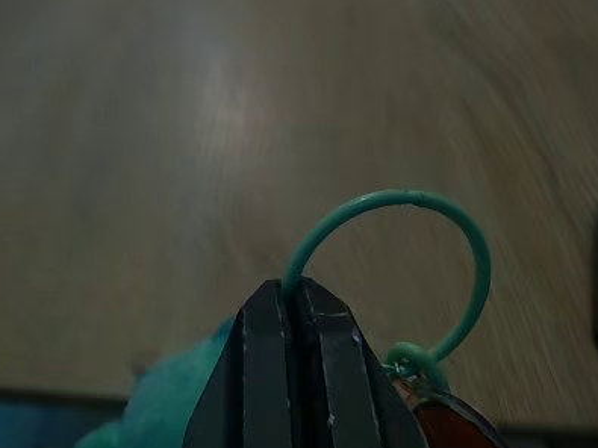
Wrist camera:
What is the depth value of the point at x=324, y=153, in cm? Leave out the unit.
23.6
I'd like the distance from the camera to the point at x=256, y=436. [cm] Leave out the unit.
7.1
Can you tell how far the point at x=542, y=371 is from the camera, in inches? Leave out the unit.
6.5
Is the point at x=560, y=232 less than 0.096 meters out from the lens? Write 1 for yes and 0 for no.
0
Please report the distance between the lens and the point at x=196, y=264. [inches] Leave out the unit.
7.5
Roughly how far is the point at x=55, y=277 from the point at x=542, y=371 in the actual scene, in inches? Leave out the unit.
5.6
